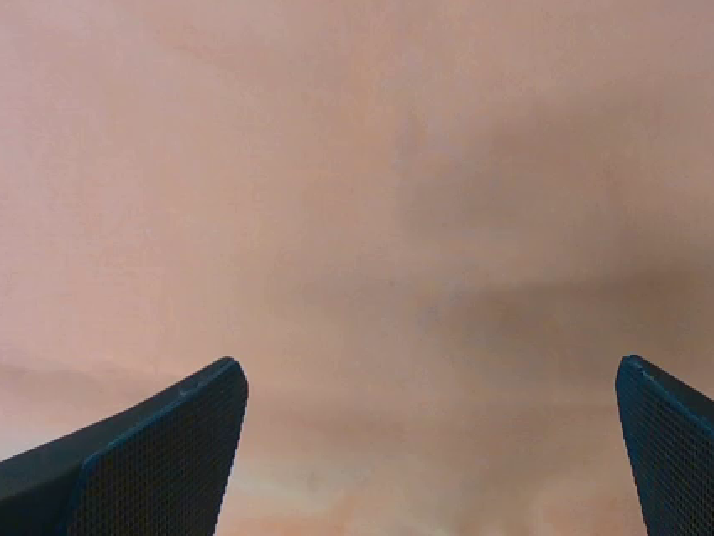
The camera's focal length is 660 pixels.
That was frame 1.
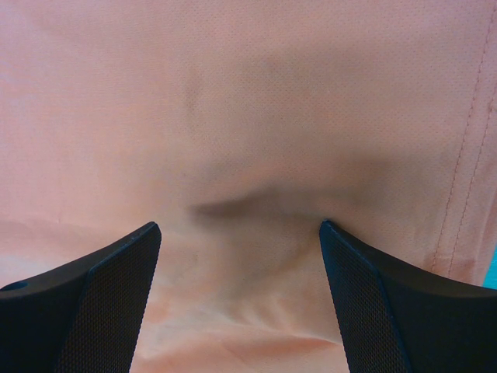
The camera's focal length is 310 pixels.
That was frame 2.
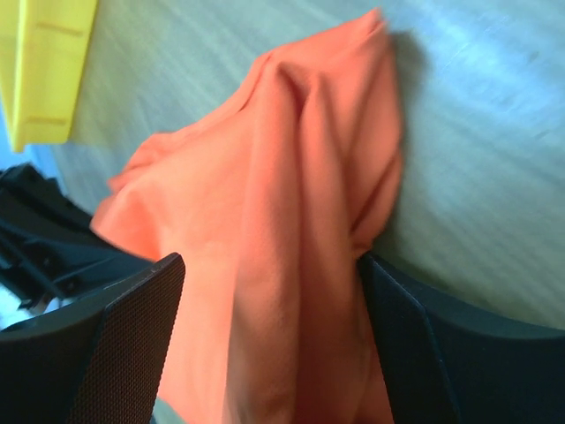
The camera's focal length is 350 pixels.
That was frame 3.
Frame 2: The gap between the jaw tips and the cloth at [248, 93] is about 6 cm.
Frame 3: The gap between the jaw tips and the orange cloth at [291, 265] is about 3 cm.
